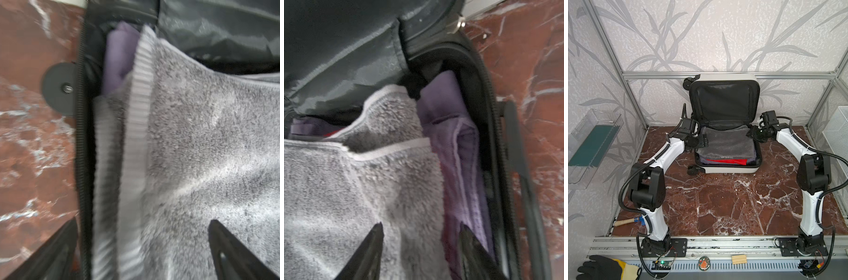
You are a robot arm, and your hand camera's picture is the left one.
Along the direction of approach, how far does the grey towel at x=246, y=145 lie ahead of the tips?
0.077 meters more.

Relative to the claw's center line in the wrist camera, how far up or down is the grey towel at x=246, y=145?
Looks like 0.011 meters up.

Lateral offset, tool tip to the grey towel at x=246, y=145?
0.107 meters to the right or so.

